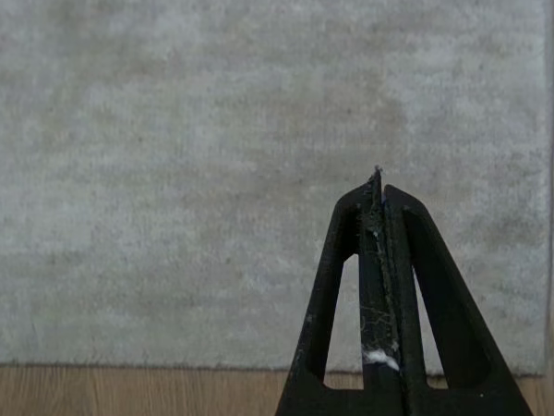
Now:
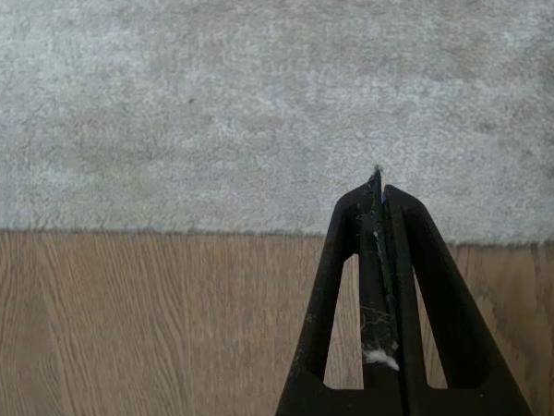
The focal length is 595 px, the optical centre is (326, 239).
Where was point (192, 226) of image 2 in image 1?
[219, 361]
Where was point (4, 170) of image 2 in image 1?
[76, 312]
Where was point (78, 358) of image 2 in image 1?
out of view
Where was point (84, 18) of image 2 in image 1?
[157, 202]
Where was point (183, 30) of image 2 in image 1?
[227, 211]
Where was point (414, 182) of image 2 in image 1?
hidden
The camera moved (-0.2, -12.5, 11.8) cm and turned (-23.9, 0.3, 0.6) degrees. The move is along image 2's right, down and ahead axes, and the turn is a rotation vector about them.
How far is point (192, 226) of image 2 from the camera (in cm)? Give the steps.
Same point in image 1: (219, 361)
Lens distortion: small
Corrected for the turn = (219, 361) rotated by (23.9, -0.3, -0.6) degrees = (215, 110)
Parallax in y = 110 - 226 = -116 px
Pixels from centre = 110 - 239 = -129 px
Depth = (focal length · move down - pixels from centre · move ahead) / parallax = (595 · (-12.5) - (-129) · 11.8) / (-116) = (-7437.5 - (-1522.2)) / (-116) = -5915.3 / (-116) = 51.0 cm
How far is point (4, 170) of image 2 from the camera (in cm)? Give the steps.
Same point in image 1: (76, 312)
Lens distortion: small
Corrected for the turn = (76, 312) rotated by (23.9, -0.3, -0.6) degrees = (63, 61)
Parallax in y = 61 - 170 = -109 px
Pixels from centre = 61 - 239 = -178 px
Depth = (focal length · move down - pixels from centre · move ahead) / parallax = (595 · (-12.5) - (-178) · 11.8) / (-109) = (-7437.5 - (-2100.4)) / (-109) = -5337.1 / (-109) = 49.0 cm
